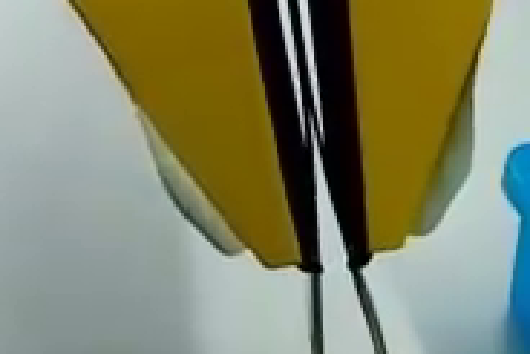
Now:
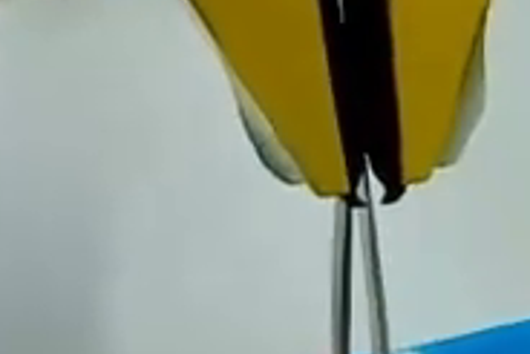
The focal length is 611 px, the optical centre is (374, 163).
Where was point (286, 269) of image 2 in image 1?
hidden
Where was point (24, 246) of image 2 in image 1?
[119, 98]
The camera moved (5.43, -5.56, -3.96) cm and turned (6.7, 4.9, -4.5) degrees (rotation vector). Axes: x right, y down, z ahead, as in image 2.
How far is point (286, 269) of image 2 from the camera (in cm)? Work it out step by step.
Match in image 1: hidden, so can't triangulate
Depth by eye ≈ 31.0 cm
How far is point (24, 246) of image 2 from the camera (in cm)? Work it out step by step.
Match in image 1: (119, 98)
Lens distortion: too large to triangulate
Depth by eye ≈ 29.9 cm
